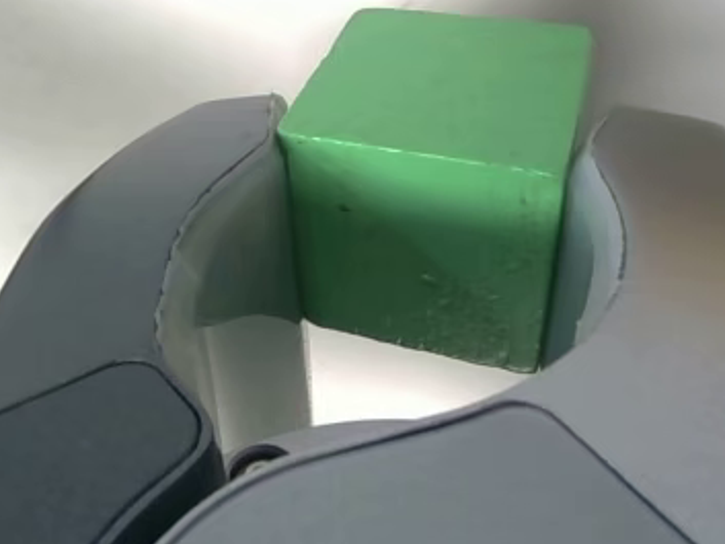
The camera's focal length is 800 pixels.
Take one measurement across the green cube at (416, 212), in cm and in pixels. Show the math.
Real size ≈ 5.2 cm
Endpoints: (397, 343), (447, 14)
Size in the image = √((447 − 397)² + (343 − 14)²) = 333 px
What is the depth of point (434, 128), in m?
0.106
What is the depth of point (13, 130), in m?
0.320
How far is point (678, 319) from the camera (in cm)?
7.0
